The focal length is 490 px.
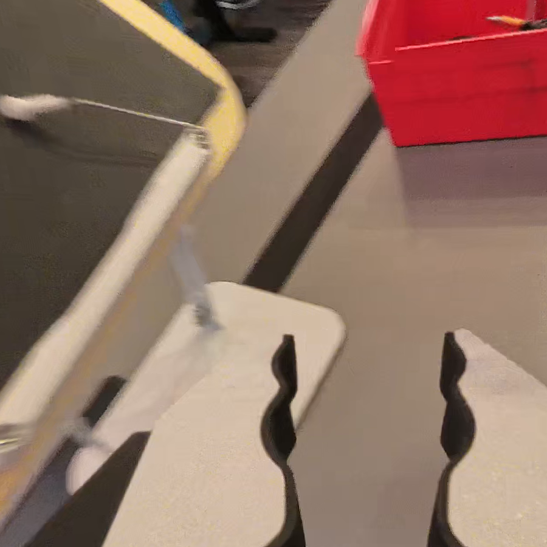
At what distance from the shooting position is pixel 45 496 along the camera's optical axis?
0.421 m

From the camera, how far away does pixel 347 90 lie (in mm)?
637

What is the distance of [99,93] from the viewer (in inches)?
12.89

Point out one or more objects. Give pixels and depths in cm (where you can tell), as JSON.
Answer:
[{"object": "cable", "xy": [542, 20]}, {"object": "red bin", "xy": [535, 79], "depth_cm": 43.4}]

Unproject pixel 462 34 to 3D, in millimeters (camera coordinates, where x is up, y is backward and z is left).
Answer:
(277, -623, -231)

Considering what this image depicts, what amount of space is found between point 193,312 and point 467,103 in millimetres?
316

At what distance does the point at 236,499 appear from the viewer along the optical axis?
0.074 meters

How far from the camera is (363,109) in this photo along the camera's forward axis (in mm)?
605

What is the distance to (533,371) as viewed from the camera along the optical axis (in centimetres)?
32.4

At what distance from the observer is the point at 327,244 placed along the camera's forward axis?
0.486 m

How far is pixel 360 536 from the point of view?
0.297 meters

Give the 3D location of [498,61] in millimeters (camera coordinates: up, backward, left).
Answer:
(176, -433, -194)
